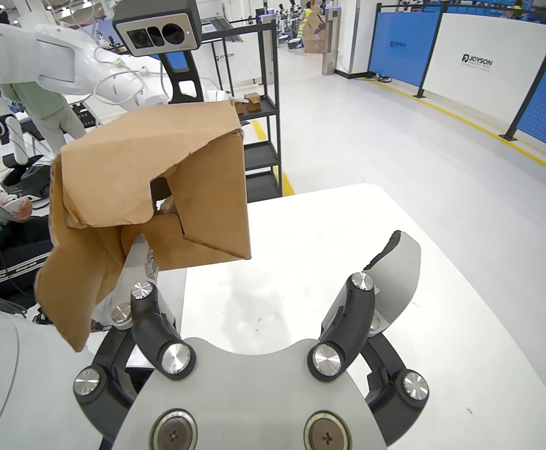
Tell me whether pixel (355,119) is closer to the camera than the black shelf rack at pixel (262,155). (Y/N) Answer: N
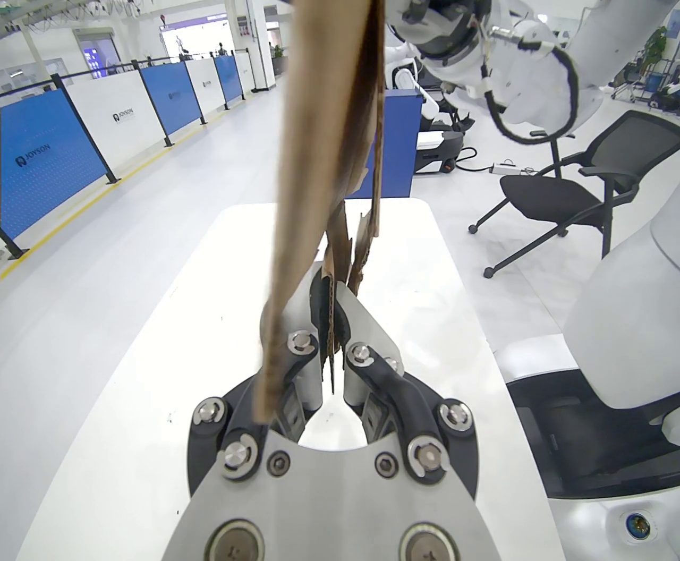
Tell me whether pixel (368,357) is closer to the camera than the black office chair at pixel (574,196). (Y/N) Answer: Y
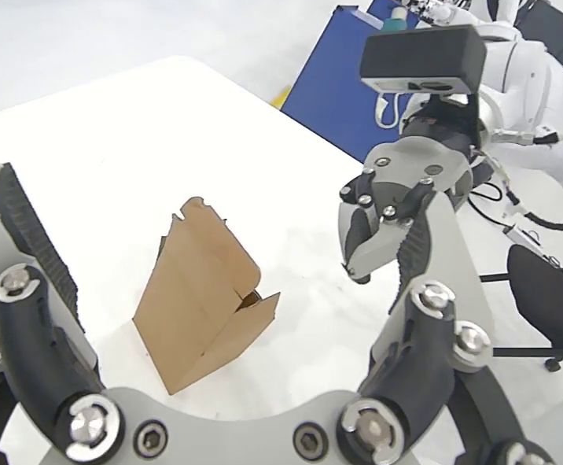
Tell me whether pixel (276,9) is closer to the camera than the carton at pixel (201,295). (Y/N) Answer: N
